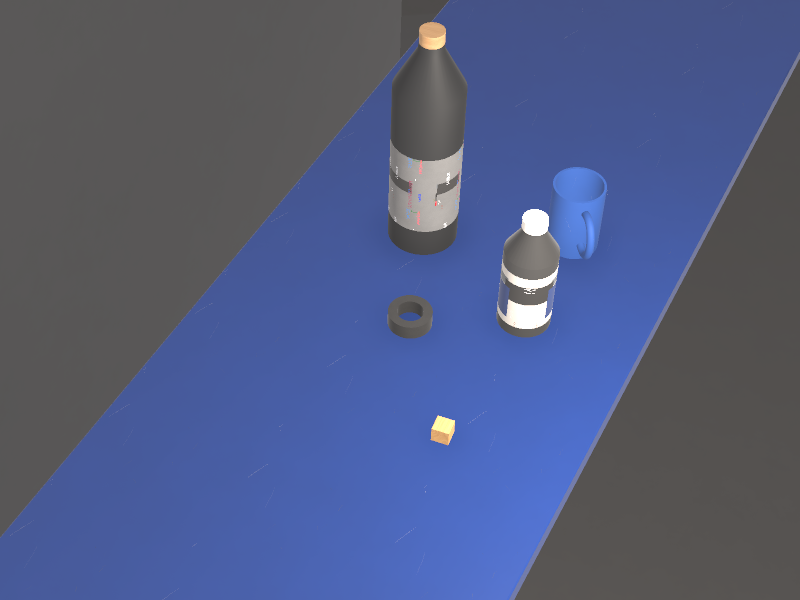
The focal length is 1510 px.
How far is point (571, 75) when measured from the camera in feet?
7.05

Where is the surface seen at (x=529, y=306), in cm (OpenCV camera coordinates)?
(15.1, 0.8, 175.7)

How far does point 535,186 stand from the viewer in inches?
78.07

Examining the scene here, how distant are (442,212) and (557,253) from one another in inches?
7.15

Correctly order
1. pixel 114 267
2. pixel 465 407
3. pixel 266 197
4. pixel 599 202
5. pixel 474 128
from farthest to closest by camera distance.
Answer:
pixel 266 197, pixel 114 267, pixel 474 128, pixel 599 202, pixel 465 407

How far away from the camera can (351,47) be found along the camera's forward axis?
2764 millimetres

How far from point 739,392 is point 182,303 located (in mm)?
1156

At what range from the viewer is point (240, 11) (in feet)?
7.59

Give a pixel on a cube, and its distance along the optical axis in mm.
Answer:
(442, 430), 1669 mm

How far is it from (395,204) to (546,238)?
8.93 inches

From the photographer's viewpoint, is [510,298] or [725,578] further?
[725,578]

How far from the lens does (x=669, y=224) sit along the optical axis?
193.9 centimetres

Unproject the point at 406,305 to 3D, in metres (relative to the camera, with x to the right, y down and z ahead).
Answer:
(0.008, 0.007, 1.810)

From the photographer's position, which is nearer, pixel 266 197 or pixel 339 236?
pixel 339 236

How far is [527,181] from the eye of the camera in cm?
198.9

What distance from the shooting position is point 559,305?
183.4cm

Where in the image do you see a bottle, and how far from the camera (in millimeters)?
[426,146], 1760 millimeters

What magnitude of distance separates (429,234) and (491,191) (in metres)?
0.15

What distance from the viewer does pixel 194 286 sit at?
250.7 cm
